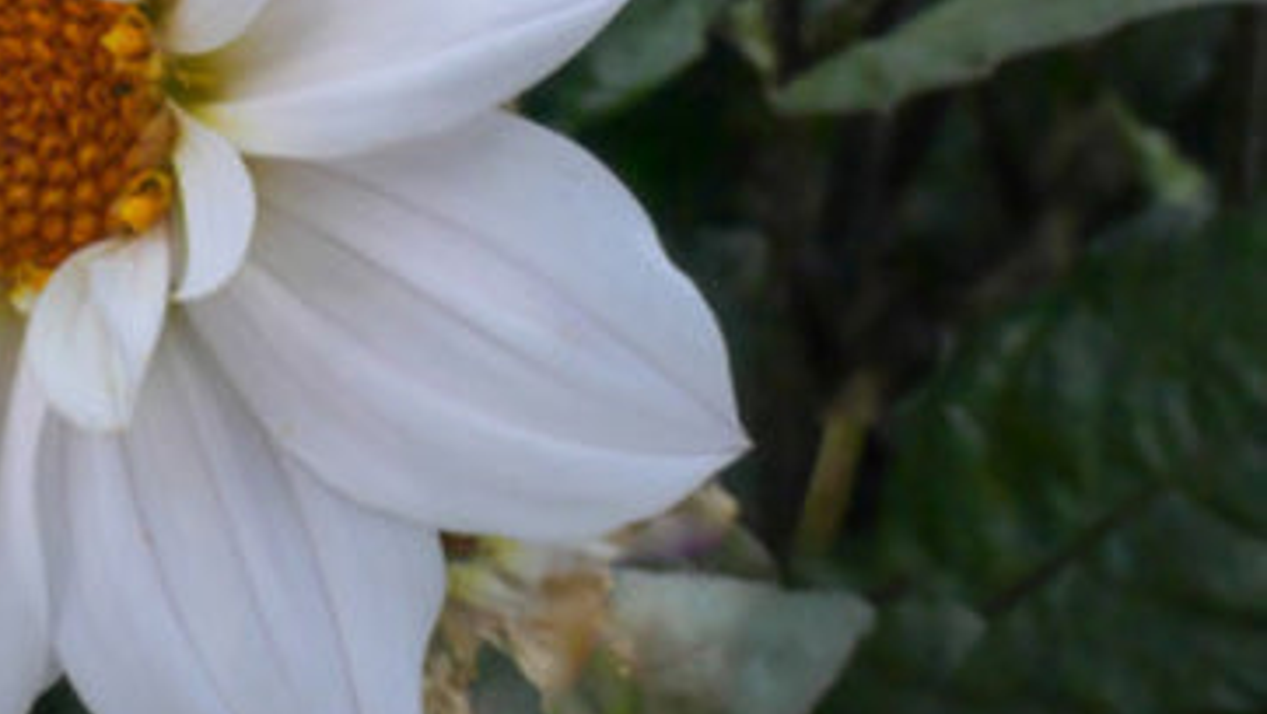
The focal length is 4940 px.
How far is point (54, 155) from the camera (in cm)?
34.4
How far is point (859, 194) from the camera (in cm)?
49.5
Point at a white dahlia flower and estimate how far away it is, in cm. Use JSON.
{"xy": [57, 138], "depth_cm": 34.5}
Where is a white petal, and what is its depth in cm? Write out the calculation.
Position in the image: (477, 337)
Opposite edges: (253, 260), (743, 442)
Apparent span = √((743 − 253)² + (442 − 260)²) = 523 px
True span ≈ 3.5 cm
Depth = focal length × true span / apparent span = 4940 × 3.5 / 523 = 33.1 cm
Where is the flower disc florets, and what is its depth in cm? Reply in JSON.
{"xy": [8, 124], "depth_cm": 34.4}
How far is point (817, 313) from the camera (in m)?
0.500
